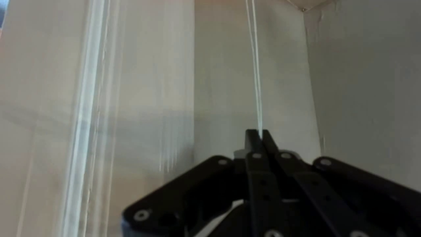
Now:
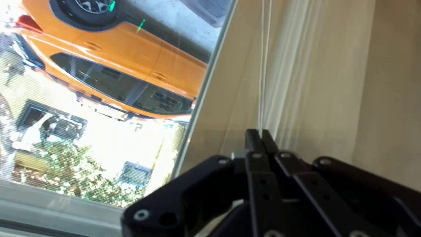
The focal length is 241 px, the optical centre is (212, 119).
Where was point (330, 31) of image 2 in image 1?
[140, 24]
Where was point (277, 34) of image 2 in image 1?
[81, 35]
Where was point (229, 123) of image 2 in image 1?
[28, 163]
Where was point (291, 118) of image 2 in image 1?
[103, 139]
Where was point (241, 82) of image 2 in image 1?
[38, 106]
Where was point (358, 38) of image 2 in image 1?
[178, 26]
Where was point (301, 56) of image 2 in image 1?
[103, 60]
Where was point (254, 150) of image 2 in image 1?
on the gripper
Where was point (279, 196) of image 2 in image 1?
on the gripper
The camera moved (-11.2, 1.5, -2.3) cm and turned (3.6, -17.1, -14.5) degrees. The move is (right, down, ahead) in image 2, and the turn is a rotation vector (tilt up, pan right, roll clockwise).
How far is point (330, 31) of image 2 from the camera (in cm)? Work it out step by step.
Same point in image 1: (140, 24)
Lens distortion: small
With the camera's turn undone = (140, 24) rotated by (-3.6, 17.1, 14.5) degrees = (237, 38)
Parallax in x = 237 - 330 = -93 px
Pixels from centre = 237 - 212 = 25 px
Depth = (focal length * move right - pixels from centre * move ahead) / parallax = (241 * (-11.2) - 25 * (-2.3)) / (-93) = (-2699.2 - (-57.5)) / (-93) = -2641.7 / (-93) = 28.4 cm
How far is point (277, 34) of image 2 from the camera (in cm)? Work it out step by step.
Same point in image 1: (81, 35)
Lens distortion: small
With the camera's turn undone = (81, 35) rotated by (-3.6, 17.1, 14.5) degrees = (184, 40)
Parallax in x = 184 - 277 = -93 px
Pixels from centre = 184 - 212 = -28 px
Depth = (focal length * move right - pixels from centre * move ahead) / parallax = (241 * (-11.2) - (-28) * (-2.3)) / (-93) = (-2699.2 - 64.4) / (-93) = -2763.6 / (-93) = 29.7 cm
